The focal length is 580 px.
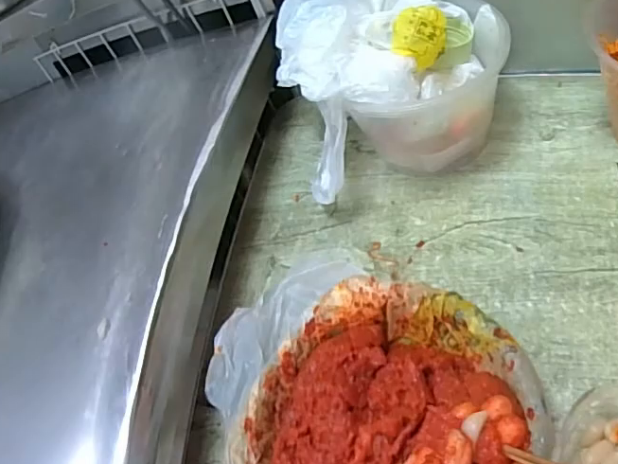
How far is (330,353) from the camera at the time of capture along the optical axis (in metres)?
0.410

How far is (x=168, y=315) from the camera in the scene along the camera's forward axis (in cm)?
44.2

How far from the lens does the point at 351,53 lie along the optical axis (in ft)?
1.556

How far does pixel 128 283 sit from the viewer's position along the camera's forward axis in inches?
17.72

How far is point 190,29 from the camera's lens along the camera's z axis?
0.652 meters

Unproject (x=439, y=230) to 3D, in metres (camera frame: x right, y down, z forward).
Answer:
(0.116, -0.001, 0.513)

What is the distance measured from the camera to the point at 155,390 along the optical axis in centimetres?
42.2

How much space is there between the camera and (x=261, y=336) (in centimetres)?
46.6

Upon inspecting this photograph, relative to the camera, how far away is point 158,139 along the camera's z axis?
1.773 feet

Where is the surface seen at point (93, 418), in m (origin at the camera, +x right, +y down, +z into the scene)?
(-0.165, 0.124, 0.391)

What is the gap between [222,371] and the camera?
0.463 m

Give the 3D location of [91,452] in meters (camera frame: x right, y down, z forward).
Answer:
(-0.166, 0.144, 0.377)
